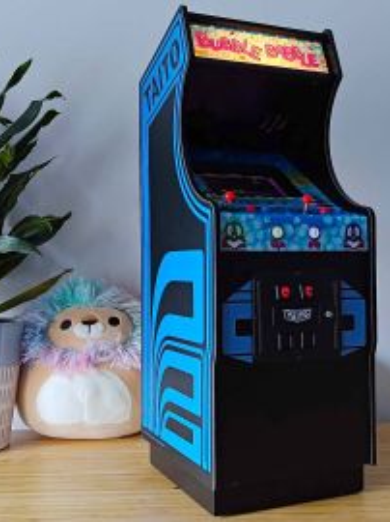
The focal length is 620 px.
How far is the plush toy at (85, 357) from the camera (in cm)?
112.0
